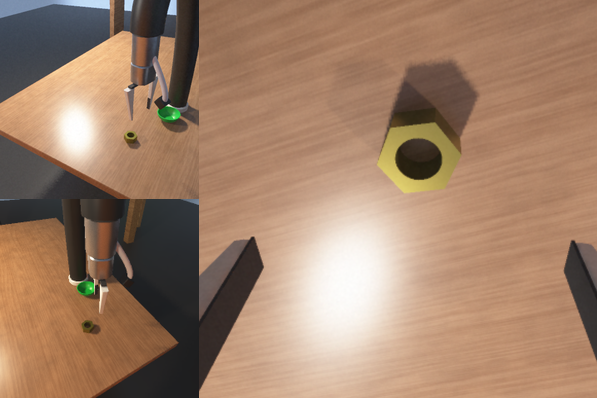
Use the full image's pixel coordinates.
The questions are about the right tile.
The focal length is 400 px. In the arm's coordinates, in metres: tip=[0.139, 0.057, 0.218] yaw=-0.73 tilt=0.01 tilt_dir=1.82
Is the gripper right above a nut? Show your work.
Nut: at (417, 171)
Where the gripper would land: (429, 83)
Gap right in the picture ~ -0.007 m
Gap up in the picture ~ -0.045 m
Picture right, in the arm's axes = (cos(yaw), sin(yaw)) = (cos(-0.73), sin(-0.73)) = (0.745, -0.667)
Picture up, in the arm's axes = (-sin(yaw), cos(yaw)) = (0.667, 0.745)
Move = gap right * picture right + gap up * picture up = -0.007 * (0.745, -0.667) + (-0.045) * (0.667, 0.745) = (-0.035, -0.029) m
New position = tip + move = (0.139, 0.057) + (-0.035, -0.029) = (0.104, 0.028) m
Length of the move = sqrt((-0.035)**2 + (-0.029)**2) = 0.045 m
Lined up (within 0.02 m)? 0.045 >= 0.02, so no
